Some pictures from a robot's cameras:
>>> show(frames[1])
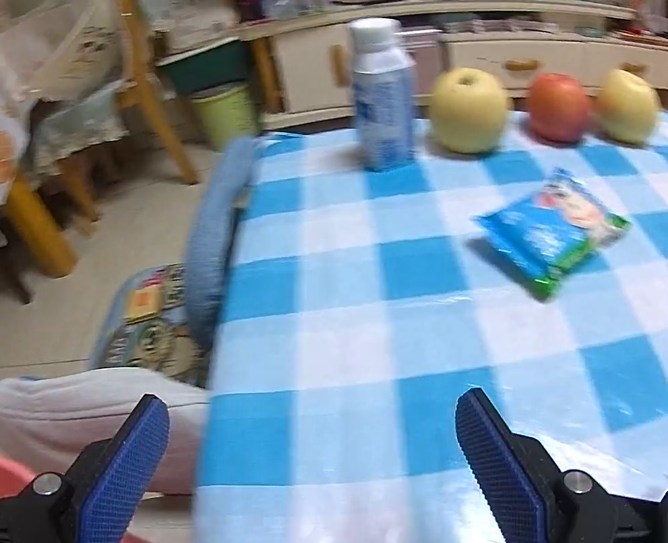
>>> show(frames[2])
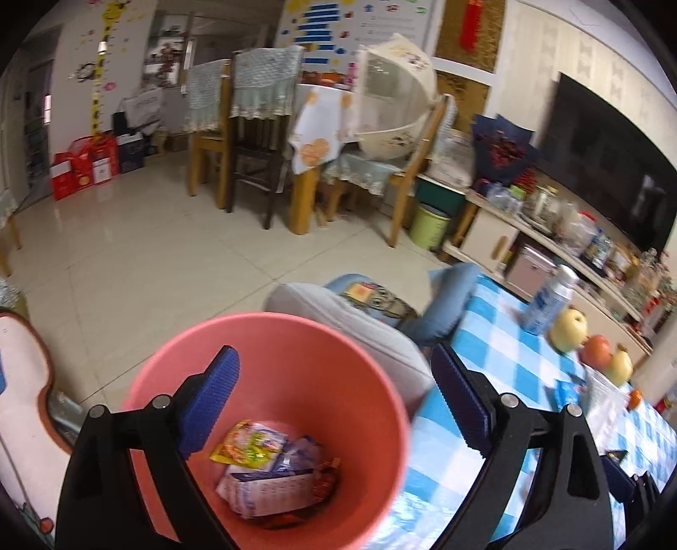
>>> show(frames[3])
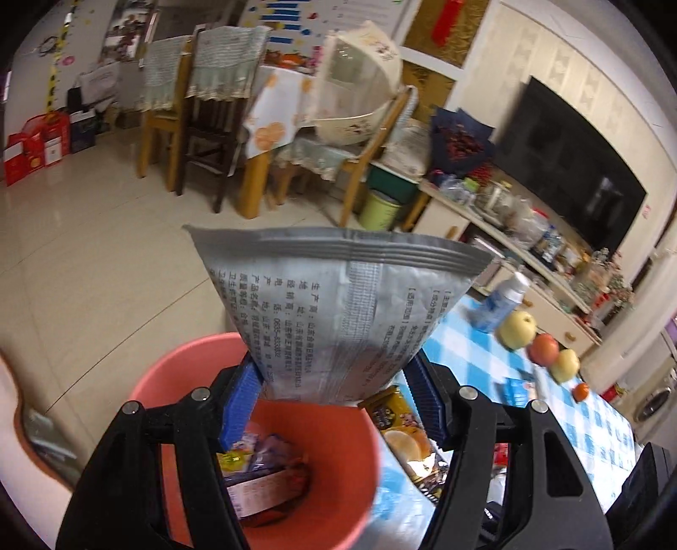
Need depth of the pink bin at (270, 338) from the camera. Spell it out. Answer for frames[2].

nine inches

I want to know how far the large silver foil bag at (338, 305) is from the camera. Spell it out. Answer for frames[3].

three inches

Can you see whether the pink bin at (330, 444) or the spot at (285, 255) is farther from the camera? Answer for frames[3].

the pink bin at (330, 444)

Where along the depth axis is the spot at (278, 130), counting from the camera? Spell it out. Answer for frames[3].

forty inches

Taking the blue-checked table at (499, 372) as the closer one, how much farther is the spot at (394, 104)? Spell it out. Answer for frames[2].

thirty-three inches

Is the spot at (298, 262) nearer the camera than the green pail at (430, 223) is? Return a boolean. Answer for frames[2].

true

